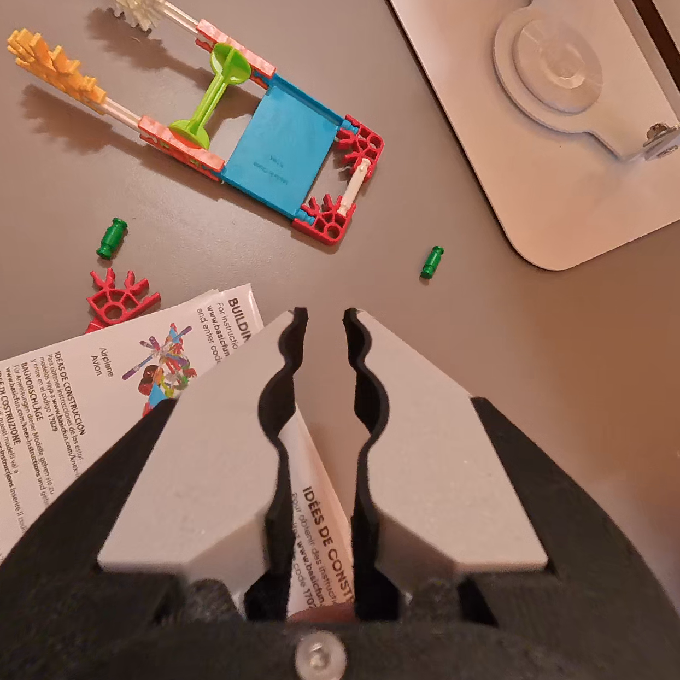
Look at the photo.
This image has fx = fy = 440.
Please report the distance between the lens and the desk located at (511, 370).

About 0.23 m.

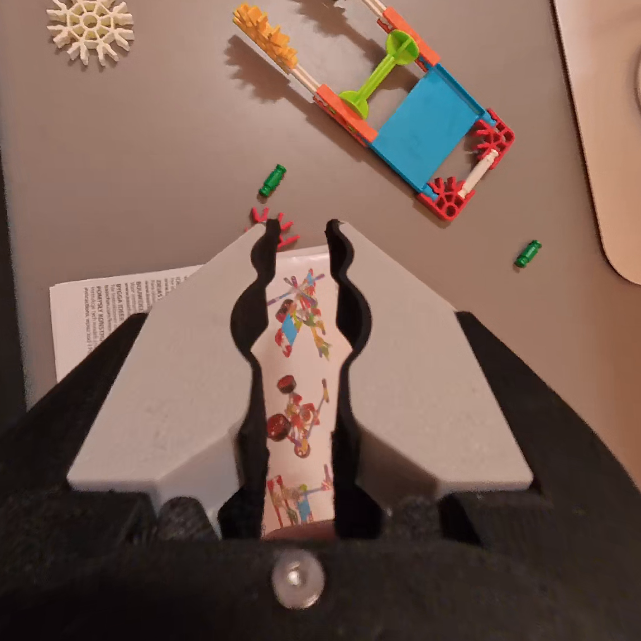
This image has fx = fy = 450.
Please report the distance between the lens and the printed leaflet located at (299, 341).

About 0.21 m.

